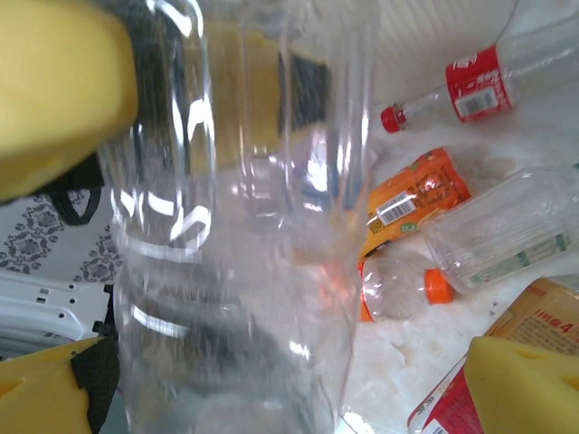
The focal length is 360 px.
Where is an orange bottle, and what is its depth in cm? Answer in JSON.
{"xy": [416, 194], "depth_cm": 31.6}
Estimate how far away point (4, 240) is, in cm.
61.8
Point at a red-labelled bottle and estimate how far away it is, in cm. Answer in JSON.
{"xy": [475, 86], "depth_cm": 32.5}
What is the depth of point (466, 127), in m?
0.376
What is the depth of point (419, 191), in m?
0.315
